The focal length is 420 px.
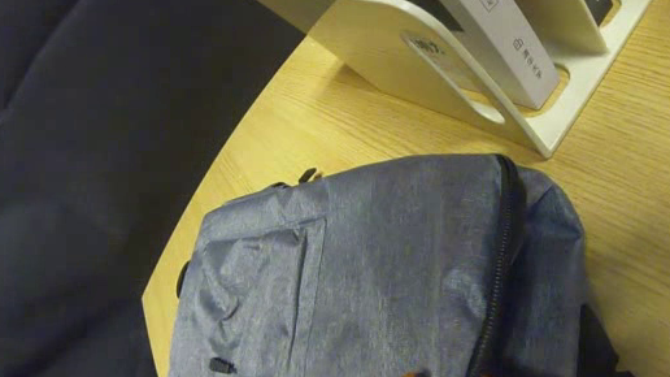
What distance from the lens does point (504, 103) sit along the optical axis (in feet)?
0.62

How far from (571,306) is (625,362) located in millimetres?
47

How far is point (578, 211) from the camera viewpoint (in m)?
0.19

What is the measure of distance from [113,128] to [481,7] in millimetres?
514

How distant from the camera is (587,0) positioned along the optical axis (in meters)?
0.21

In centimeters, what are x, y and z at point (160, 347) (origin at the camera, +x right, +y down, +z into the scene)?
(-27.5, 25.5, 54.2)

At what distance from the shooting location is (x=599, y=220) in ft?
0.59

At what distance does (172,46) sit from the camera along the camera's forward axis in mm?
523

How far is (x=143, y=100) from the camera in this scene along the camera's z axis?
535mm

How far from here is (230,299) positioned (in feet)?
1.10

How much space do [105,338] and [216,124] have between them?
480 millimetres

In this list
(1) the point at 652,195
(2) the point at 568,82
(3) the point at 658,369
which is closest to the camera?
(3) the point at 658,369

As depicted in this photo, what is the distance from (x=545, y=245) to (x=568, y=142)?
0.09m

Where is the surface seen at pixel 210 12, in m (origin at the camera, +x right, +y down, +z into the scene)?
(-0.191, -0.282, 0.532)

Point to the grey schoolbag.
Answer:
(351, 281)

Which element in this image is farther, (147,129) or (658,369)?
(147,129)

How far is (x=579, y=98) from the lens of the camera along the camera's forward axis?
0.705 feet

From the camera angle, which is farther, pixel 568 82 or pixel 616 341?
pixel 568 82
